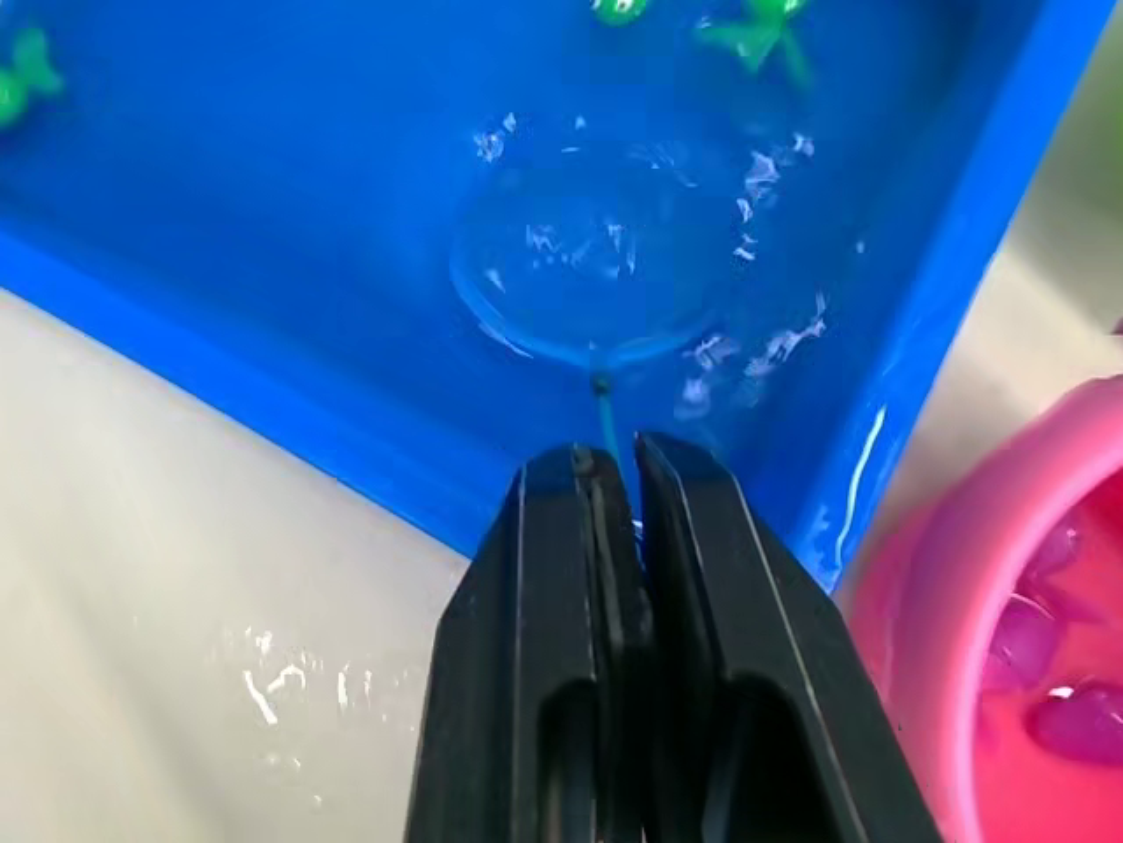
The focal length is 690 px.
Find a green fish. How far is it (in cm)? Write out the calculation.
Location: (755, 39)
Opposite edges: (706, 44), (797, 44)
Apparent span = 797 - 706 = 91 px
Actual span ≈ 2.3 cm
Distance from the camera = focal length · actual span / apparent span = 690 · 2.3 / 91 = 17.4 cm
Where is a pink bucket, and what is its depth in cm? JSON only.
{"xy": [988, 610], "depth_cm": 9.8}
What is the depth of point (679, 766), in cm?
6.3
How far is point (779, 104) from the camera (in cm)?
16.9
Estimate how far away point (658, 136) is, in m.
0.171
